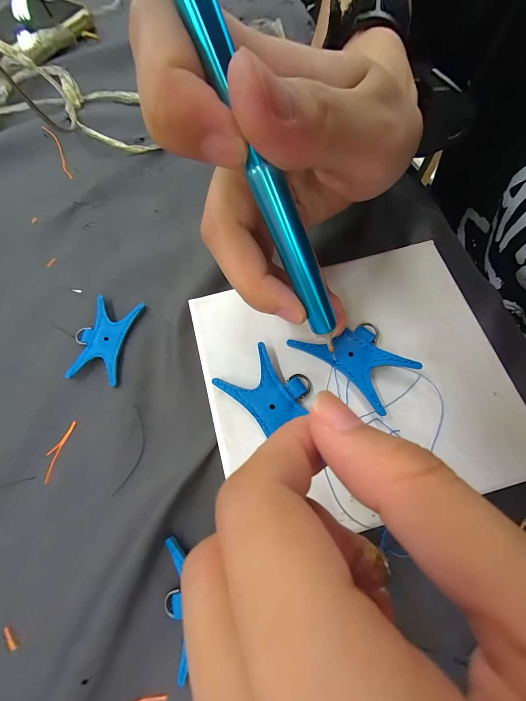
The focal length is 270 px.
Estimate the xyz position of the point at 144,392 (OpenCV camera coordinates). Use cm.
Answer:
(-6.5, 2.3, 14.5)

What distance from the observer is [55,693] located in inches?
4.04

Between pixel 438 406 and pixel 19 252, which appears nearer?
pixel 438 406

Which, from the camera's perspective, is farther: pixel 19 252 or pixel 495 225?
pixel 495 225

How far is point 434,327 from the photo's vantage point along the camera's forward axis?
0.127 meters

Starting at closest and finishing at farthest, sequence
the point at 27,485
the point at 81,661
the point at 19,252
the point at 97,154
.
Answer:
the point at 81,661, the point at 27,485, the point at 19,252, the point at 97,154

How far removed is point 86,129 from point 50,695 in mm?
311

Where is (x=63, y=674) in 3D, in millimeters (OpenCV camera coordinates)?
(-78, 127, 104)

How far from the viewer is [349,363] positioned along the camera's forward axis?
0.118 m

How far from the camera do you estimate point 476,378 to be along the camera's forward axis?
0.120 m

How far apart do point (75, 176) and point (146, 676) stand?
11.42 inches

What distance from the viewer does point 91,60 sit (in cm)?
23.4

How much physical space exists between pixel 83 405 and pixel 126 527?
6.6 cm

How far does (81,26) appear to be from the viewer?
0.241 m

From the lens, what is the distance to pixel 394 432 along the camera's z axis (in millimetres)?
113

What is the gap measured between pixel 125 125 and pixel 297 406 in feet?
0.834

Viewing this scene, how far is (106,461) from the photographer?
0.136 m

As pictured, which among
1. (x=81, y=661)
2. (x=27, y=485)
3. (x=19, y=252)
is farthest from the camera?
(x=19, y=252)

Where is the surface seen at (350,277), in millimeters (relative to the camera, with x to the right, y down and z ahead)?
(45, -38, 138)

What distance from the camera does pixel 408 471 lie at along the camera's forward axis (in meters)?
0.050

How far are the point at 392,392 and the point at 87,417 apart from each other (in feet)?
0.508

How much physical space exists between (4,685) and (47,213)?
25.1 centimetres

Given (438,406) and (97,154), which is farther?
(97,154)
